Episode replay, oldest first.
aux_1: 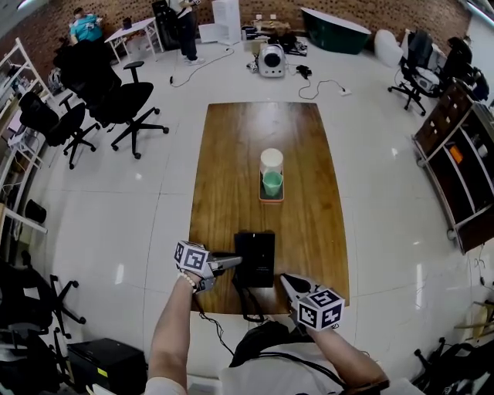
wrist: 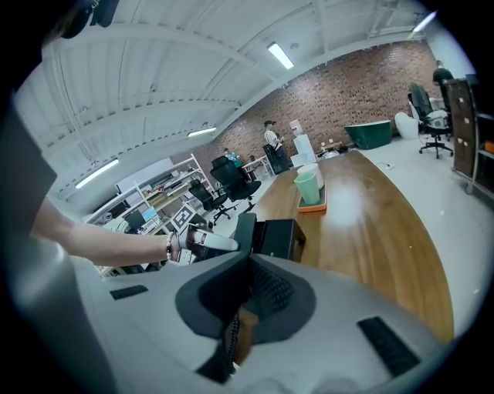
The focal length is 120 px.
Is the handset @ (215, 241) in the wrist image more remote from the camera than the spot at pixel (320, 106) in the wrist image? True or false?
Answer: false
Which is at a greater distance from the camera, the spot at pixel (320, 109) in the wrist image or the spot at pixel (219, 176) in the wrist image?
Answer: the spot at pixel (320, 109) in the wrist image
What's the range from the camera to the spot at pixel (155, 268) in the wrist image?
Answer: 1.06 m
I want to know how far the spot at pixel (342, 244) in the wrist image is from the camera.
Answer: 0.20 m
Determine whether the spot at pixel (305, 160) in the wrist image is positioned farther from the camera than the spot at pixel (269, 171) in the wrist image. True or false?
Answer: false
